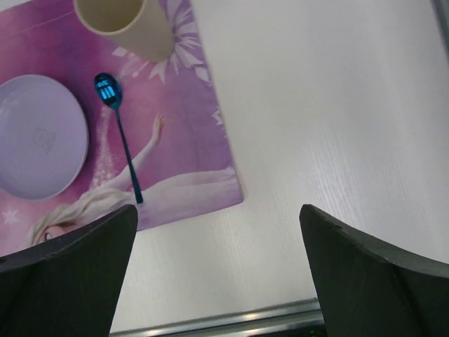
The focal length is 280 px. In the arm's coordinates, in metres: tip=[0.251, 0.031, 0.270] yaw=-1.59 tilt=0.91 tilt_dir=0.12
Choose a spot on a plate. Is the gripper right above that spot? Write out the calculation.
Plate: at (44, 133)
Going straight down, the gripper lands at: (250, 189)
Gap right in the image ~ -0.341 m
Gap up in the image ~ 0.087 m
Image right, in the arm's axes = (cos(yaw), sin(yaw)) = (cos(-1.59), sin(-1.59)) = (-0.019, -1.000)
Image up, in the arm's axes = (-sin(yaw), cos(yaw)) = (1.000, -0.019)
Move = gap right * image right + gap up * image up = -0.341 * (-0.019, -1.000) + 0.087 * (1.000, -0.019) = (0.093, 0.339) m
Target = tip + move = (0.251, 0.031) + (0.093, 0.339) = (0.344, 0.370) m
Length of the move = sqrt(0.093**2 + 0.339**2) = 0.352 m
Lined up (within 0.02 m)? 0.352 >= 0.02, so no
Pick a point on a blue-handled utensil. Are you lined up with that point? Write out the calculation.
Blue-handled utensil: at (108, 89)
Going straight down, the gripper lands at: (250, 189)
Gap right in the image ~ -0.214 m
Gap up in the image ~ 0.150 m
Image right, in the arm's axes = (cos(yaw), sin(yaw)) = (cos(-1.59), sin(-1.59)) = (-0.019, -1.000)
Image up, in the arm's axes = (-sin(yaw), cos(yaw)) = (1.000, -0.019)
Move = gap right * image right + gap up * image up = -0.214 * (-0.019, -1.000) + 0.150 * (1.000, -0.019) = (0.154, 0.211) m
Target = tip + move = (0.251, 0.031) + (0.154, 0.211) = (0.405, 0.242) m
Length of the move = sqrt(0.154**2 + 0.211**2) = 0.261 m
Lined up (within 0.02 m)? 0.261 >= 0.02, so no
